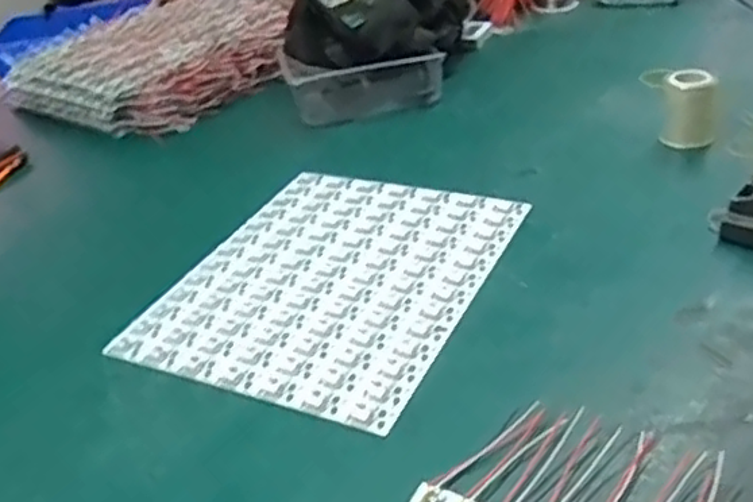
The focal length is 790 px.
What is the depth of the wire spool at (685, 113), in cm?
74.9
